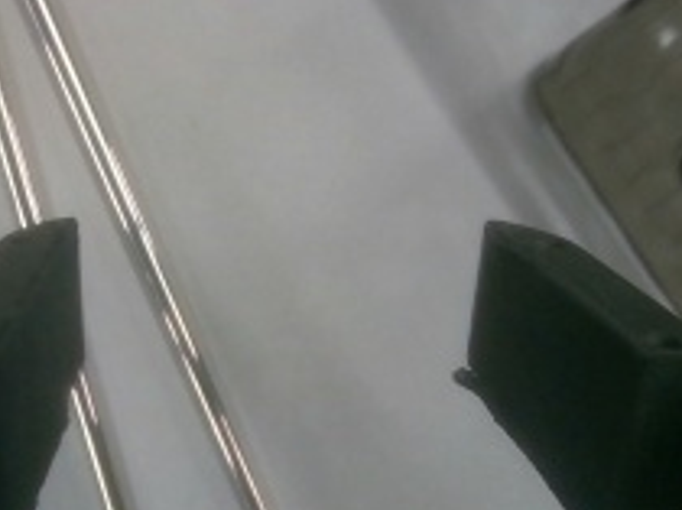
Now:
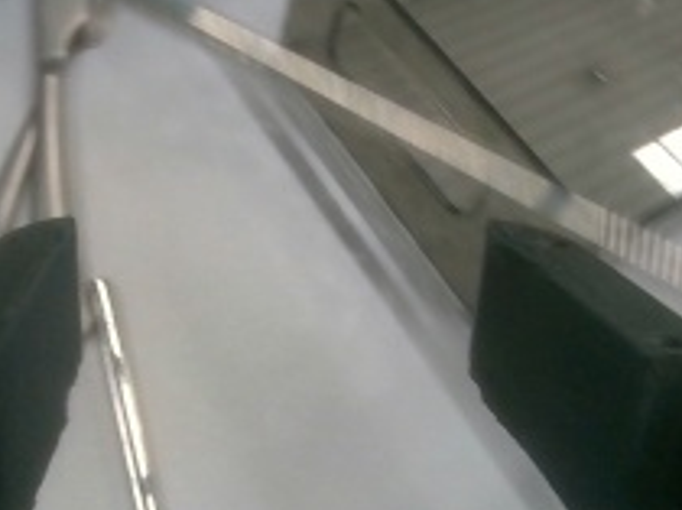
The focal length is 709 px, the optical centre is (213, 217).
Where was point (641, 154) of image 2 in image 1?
out of view
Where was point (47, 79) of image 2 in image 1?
out of view
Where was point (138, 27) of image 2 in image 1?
out of view
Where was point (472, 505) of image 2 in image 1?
[405, 148]
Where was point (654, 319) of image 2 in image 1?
on the gripper
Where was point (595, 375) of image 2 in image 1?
on the gripper
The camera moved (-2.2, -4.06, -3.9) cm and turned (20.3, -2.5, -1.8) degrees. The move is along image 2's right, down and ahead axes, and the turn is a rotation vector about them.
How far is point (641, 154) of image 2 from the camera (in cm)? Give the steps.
Same point in image 1: out of view, so can't triangulate
Depth by eye ≈ 29.8 cm
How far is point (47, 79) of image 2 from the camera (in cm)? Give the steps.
Same point in image 1: out of view, so can't triangulate
Depth by eye ≈ 28.7 cm
